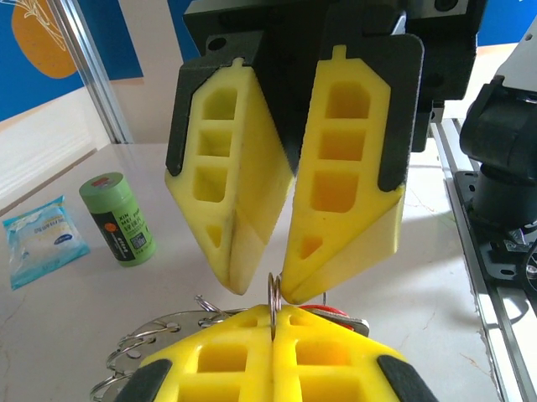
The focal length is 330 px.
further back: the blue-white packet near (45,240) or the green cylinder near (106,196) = blue-white packet
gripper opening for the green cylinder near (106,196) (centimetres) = 4.9
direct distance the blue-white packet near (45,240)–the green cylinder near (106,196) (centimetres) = 18.4
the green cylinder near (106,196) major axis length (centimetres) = 11.4
